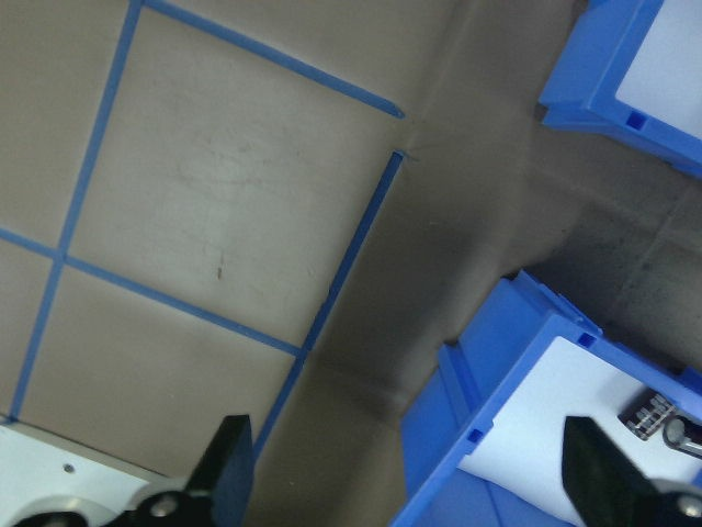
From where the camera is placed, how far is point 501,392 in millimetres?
343

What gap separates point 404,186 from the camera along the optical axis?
43.6 cm

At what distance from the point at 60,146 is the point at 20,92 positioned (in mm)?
52

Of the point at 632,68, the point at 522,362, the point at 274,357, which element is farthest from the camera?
the point at 274,357

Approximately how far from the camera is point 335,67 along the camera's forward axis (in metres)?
0.412

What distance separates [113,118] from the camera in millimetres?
427

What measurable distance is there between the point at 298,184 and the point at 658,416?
380 mm

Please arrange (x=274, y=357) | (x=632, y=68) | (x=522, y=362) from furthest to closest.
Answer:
(x=274, y=357) → (x=632, y=68) → (x=522, y=362)

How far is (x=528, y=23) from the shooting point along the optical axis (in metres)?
0.400

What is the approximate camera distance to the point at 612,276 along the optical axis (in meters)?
0.453

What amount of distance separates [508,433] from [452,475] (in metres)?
0.066

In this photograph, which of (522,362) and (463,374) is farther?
(463,374)

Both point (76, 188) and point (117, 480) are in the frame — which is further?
point (117, 480)

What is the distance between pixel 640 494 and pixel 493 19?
0.385 m

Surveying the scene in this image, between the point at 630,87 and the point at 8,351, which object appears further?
the point at 8,351

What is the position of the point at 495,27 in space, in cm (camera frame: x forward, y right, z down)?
(40.1, 11.0, -18.7)

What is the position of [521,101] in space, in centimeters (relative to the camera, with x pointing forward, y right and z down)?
(41.6, 13.6, -13.3)

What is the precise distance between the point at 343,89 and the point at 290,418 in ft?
1.026

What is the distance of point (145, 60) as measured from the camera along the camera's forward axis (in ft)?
1.361

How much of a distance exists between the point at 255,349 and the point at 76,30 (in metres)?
0.309

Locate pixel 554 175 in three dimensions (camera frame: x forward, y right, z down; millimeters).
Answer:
(431, 169, -75)

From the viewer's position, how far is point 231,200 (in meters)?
0.444

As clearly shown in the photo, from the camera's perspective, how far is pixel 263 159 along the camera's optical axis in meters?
0.434
